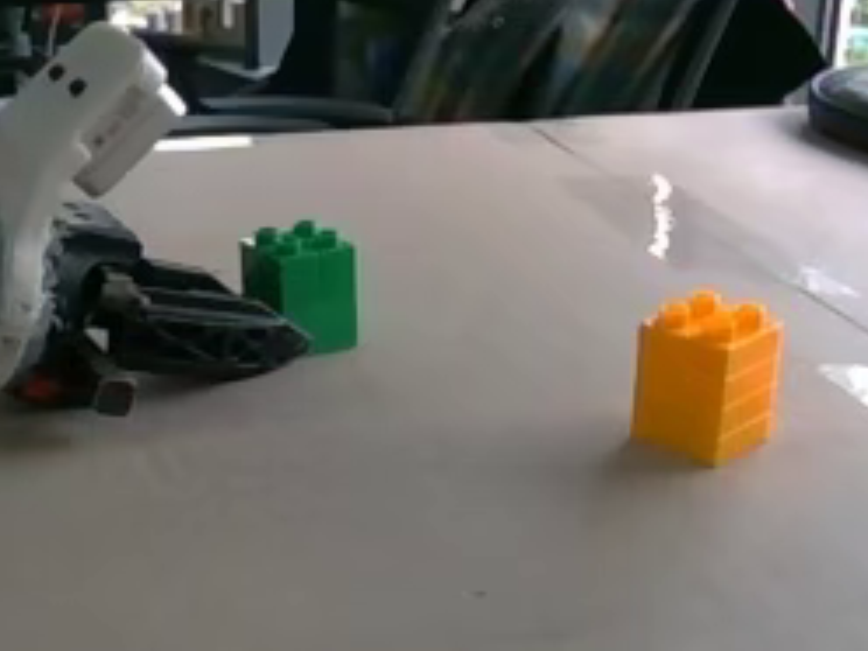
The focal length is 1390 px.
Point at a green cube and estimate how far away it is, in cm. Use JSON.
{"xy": [299, 271], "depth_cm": 47.2}
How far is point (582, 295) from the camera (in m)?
0.541
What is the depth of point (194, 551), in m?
0.361
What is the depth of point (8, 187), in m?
0.416
